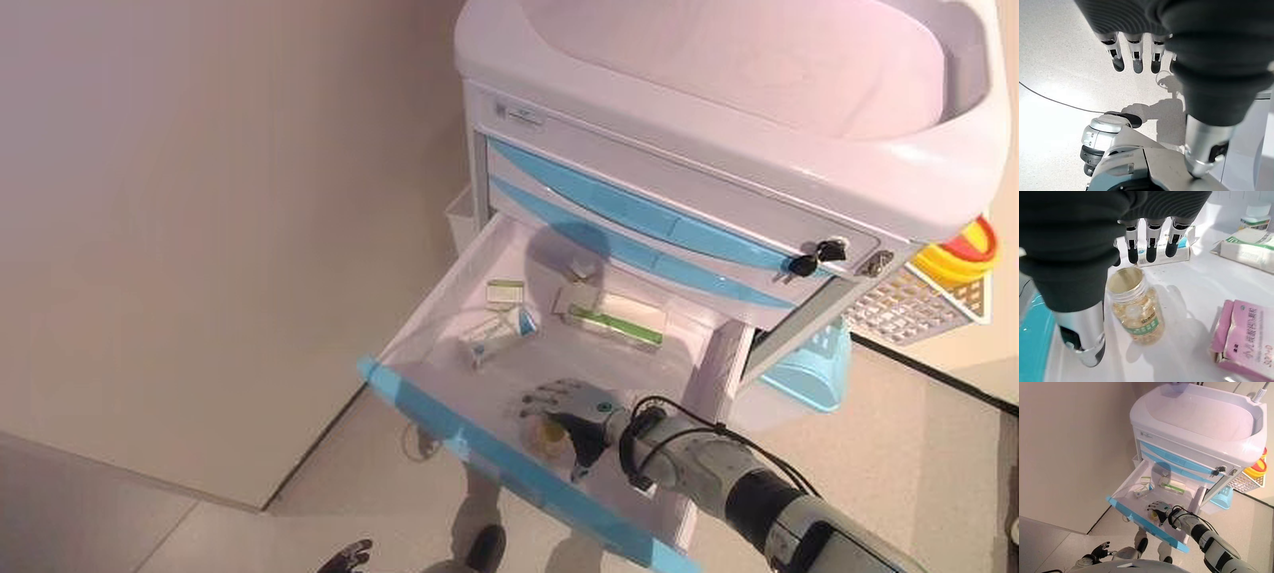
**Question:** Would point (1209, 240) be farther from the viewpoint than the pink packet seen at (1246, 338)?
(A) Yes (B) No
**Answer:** (A) Yes

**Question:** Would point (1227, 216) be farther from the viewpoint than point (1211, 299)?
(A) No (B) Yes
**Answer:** (B) Yes

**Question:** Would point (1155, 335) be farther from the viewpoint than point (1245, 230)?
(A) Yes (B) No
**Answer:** (B) No

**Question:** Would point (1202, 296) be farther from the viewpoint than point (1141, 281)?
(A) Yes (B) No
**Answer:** (A) Yes

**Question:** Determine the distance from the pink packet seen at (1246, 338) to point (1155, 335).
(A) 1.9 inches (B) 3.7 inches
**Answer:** (B) 3.7 inches

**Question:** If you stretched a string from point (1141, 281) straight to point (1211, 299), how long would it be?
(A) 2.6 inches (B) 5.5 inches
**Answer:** (B) 5.5 inches

